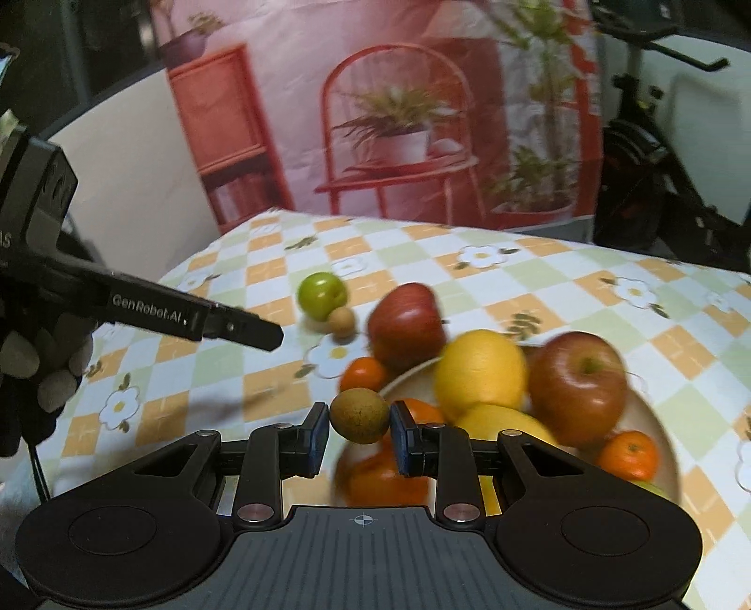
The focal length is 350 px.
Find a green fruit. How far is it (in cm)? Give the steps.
Position in the image: (322, 291)
Endpoints: (302, 310), (340, 279)
Apparent size = √((340 - 302)² + (310 - 279)²) = 49 px
Real size ≈ 4.5 cm
Distance from the camera = focal length × real size / apparent size = 350 × 4.5 / 49 = 32.1 cm
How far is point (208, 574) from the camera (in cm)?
4.1
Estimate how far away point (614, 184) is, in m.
0.921
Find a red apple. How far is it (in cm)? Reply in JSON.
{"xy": [577, 373], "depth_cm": 15.5}
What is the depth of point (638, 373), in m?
0.202
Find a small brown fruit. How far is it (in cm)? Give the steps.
Position in the image: (358, 411)
Endpoints: (359, 387), (359, 443)
Apparent size = 443 - 387 = 56 px
Real size ≈ 2.2 cm
Distance from the camera = focal length × real size / apparent size = 350 × 2.2 / 56 = 13.8 cm
